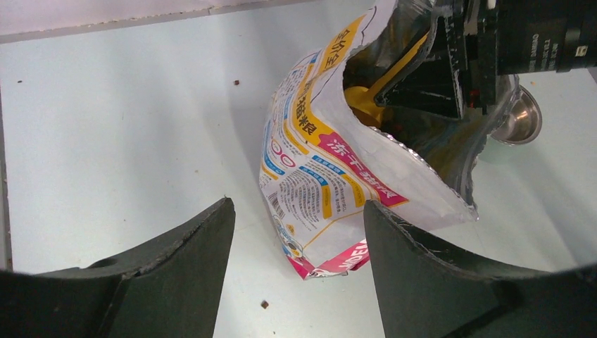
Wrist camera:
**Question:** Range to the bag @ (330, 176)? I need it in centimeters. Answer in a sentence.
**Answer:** The bag @ (330, 176) lies at roughly 29.6 centimeters from the camera.

